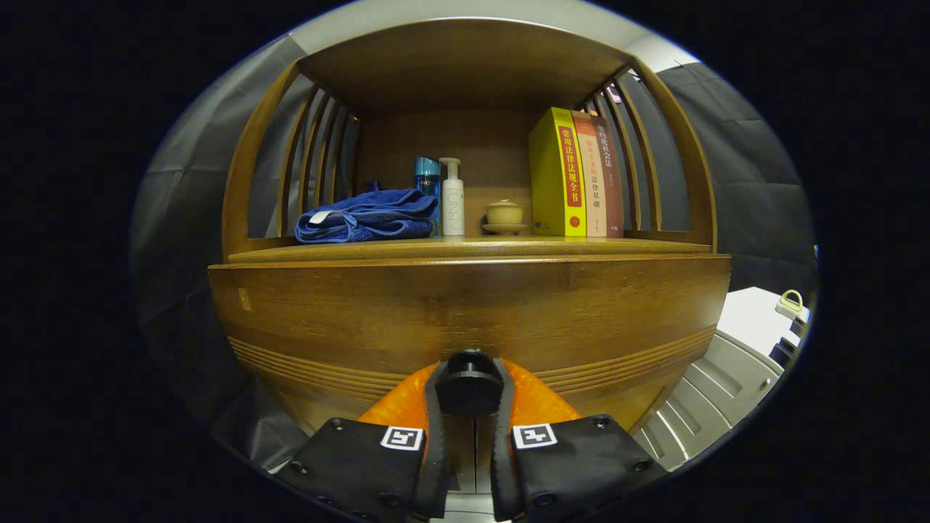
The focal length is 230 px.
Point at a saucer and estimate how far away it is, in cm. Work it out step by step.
Position in the image: (498, 227)
Opposite edges: (484, 228), (524, 228)
Span in pixels = 524 - 484 = 40 px
Physical span ≈ 7.9 cm
Distance = focal length * physical span / span in pixels = 230 * 7.9 / 40 = 45.4 cm
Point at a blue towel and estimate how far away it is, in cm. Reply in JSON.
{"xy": [386, 215], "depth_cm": 26.2}
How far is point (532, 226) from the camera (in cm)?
52.1
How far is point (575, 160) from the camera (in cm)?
34.6
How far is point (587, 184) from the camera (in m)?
0.353
